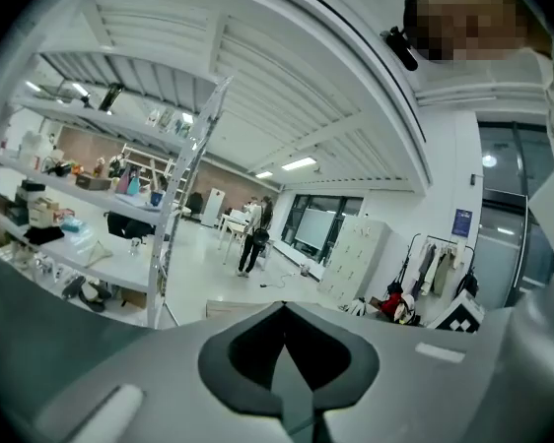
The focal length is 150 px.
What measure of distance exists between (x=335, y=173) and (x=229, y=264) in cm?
344.6

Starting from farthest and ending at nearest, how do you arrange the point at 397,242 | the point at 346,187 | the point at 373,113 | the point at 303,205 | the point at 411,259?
the point at 303,205, the point at 346,187, the point at 397,242, the point at 411,259, the point at 373,113

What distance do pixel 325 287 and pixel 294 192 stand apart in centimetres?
358.7

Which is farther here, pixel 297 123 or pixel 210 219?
pixel 210 219

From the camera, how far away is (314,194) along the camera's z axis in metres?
4.883

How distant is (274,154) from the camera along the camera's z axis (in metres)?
3.839

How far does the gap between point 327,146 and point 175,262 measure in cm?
346.9

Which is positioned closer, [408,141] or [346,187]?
[408,141]

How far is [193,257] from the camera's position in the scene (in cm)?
264.8

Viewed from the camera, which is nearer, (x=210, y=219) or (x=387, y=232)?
(x=387, y=232)

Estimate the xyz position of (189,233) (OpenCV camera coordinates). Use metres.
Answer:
(-2.482, 0.328, 3.908)

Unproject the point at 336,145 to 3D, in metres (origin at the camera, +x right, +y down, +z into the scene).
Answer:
(1.103, -1.455, 2.523)

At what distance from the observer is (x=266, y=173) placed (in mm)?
4937

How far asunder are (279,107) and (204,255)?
10.152 ft

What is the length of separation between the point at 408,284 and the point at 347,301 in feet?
3.770

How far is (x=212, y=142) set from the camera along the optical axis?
13.858 ft

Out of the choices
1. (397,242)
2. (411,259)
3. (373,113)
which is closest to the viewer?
(373,113)

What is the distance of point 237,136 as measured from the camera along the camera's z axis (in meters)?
3.493

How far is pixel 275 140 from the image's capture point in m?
3.160

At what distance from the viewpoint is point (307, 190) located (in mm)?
5047

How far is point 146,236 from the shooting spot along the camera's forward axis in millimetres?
1049

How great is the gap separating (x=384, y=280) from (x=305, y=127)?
10.633 feet

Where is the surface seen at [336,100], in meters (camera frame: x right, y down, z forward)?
(0.751, -1.592, 1.567)
